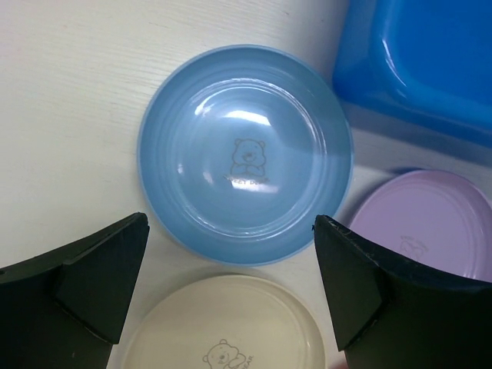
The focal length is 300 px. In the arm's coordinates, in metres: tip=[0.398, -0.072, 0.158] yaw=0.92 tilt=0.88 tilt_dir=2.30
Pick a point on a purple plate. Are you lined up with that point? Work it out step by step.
Purple plate: at (429, 215)
Spot straight below the gripper: (202, 200)
Gap right in the image ~ 0.256 m
Gap up in the image ~ -0.021 m
Image right, in the arm's axes = (cos(yaw), sin(yaw)) = (cos(0.92), sin(0.92)) = (0.606, 0.796)
Image up, in the arm's axes = (-sin(yaw), cos(yaw)) = (-0.796, 0.606)
Move = gap right * image right + gap up * image up = 0.256 * (0.606, 0.796) + (-0.021) * (-0.796, 0.606) = (0.172, 0.191) m
Target = tip + move = (0.398, -0.072) + (0.172, 0.191) = (0.570, 0.119) m
Distance to move = sqrt(0.172**2 + 0.191**2) = 0.257 m
Lined up (within 0.02 m)? 0.257 >= 0.02, so no
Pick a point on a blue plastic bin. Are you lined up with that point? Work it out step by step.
Blue plastic bin: at (413, 61)
Spot straight below the gripper: (202, 200)
Gap right in the image ~ 0.224 m
Gap up in the image ~ 0.145 m
Image right, in the arm's axes = (cos(yaw), sin(yaw)) = (cos(0.92), sin(0.92)) = (0.606, 0.796)
Image up, in the arm's axes = (-sin(yaw), cos(yaw)) = (-0.796, 0.606)
Move = gap right * image right + gap up * image up = 0.224 * (0.606, 0.796) + 0.145 * (-0.796, 0.606) = (0.020, 0.266) m
Target = tip + move = (0.398, -0.072) + (0.020, 0.266) = (0.418, 0.194) m
Distance to move = sqrt(0.020**2 + 0.266**2) = 0.267 m
Lined up (within 0.02 m)? 0.267 >= 0.02, so no
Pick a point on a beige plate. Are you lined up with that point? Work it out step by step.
Beige plate: at (227, 322)
Spot straight below the gripper: (202, 200)
Gap right in the image ~ 0.025 m
Gap up in the image ~ -0.122 m
Image right, in the arm's axes = (cos(yaw), sin(yaw)) = (cos(0.92), sin(0.92)) = (0.606, 0.796)
Image up, in the arm's axes = (-sin(yaw), cos(yaw)) = (-0.796, 0.606)
Move = gap right * image right + gap up * image up = 0.025 * (0.606, 0.796) + (-0.122) * (-0.796, 0.606) = (0.112, -0.054) m
Target = tip + move = (0.398, -0.072) + (0.112, -0.054) = (0.510, -0.126) m
Distance to move = sqrt(0.112**2 + (-0.054)**2) = 0.124 m
Lined up (within 0.02 m)? 0.124 >= 0.02, so no
